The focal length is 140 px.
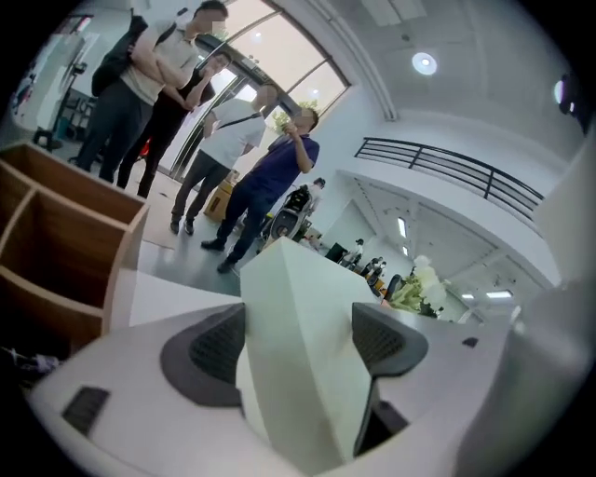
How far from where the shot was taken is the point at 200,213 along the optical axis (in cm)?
188.5

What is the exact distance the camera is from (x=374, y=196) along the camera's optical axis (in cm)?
380.9

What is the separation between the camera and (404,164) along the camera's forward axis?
2.37 meters

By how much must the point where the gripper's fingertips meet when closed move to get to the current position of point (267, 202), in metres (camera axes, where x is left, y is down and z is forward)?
(0.280, -0.351, 1.080)

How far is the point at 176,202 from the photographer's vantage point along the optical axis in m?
1.15

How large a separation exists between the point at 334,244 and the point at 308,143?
156.72 inches

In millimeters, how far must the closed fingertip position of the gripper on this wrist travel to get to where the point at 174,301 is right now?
184

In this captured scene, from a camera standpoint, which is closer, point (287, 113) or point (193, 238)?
point (193, 238)

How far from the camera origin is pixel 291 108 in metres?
2.34

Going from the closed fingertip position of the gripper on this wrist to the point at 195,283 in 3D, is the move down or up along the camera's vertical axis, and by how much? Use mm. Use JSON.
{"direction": "down", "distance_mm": 319}

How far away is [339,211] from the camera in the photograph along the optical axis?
13.617ft

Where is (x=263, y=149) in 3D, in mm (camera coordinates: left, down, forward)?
(750, -1828, 2619)

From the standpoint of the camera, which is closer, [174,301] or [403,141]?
[174,301]

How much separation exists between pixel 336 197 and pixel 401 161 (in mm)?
1883

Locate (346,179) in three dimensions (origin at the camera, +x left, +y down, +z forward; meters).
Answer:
(-1.346, -1.613, 3.670)

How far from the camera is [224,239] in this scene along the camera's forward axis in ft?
4.80

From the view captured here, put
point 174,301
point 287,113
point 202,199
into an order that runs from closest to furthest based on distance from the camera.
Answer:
point 174,301
point 202,199
point 287,113

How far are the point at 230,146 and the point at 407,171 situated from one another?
2930 mm

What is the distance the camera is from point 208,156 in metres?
1.03

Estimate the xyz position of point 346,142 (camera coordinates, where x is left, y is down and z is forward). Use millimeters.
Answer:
(-1216, -2404, 3067)

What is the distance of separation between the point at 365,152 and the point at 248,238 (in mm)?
3643

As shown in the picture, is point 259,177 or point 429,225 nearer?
point 259,177

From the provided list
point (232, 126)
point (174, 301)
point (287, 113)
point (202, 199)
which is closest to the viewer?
point (174, 301)

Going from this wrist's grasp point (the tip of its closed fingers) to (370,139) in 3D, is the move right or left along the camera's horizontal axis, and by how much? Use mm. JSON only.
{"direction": "right", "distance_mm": 1910}

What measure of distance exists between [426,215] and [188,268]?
4.23 meters

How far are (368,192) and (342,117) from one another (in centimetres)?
221.8

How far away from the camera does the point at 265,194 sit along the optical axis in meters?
1.16
